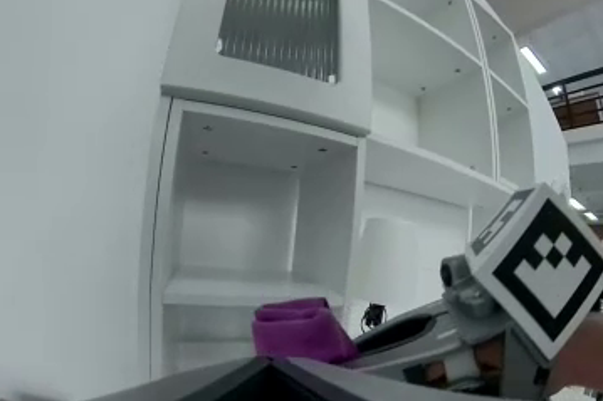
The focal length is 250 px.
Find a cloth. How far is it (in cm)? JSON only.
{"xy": [298, 328], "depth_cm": 17.4}
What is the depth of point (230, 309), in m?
0.560
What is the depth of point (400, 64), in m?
0.549
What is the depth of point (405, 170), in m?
0.491
